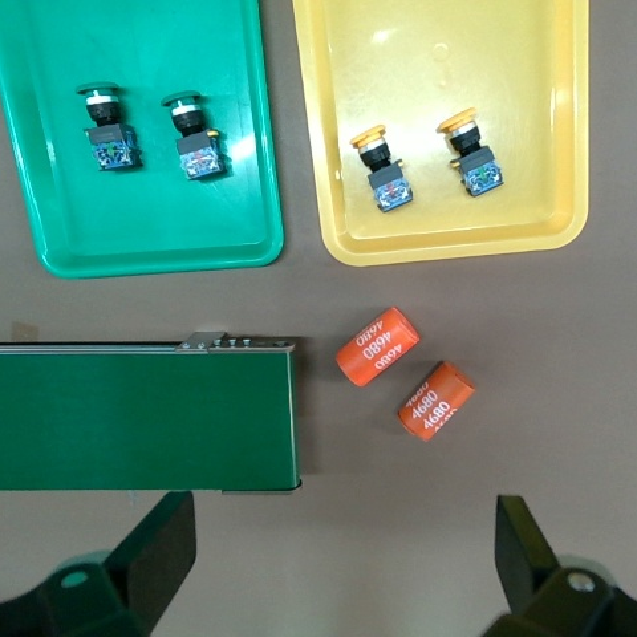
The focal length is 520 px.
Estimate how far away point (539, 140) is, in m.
0.52
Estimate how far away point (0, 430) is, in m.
0.51
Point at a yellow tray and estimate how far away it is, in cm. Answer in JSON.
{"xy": [447, 238], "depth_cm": 53.4}
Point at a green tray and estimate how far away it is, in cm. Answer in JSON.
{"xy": [142, 238], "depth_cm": 54.0}
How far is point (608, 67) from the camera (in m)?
0.50
